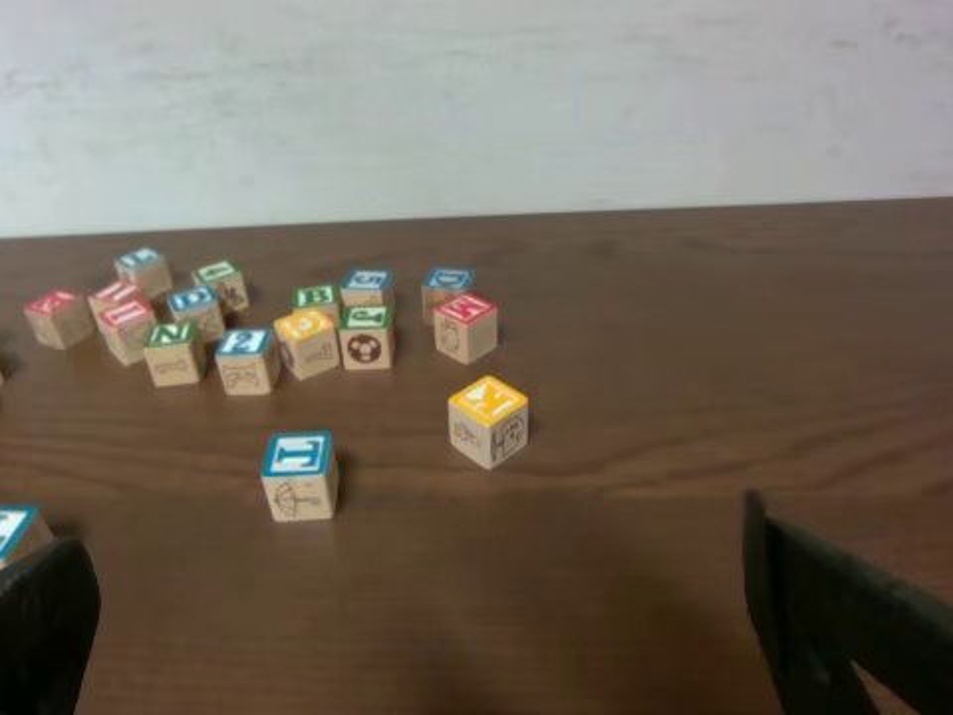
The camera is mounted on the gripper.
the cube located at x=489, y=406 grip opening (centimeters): 4
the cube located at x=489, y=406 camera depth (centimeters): 32
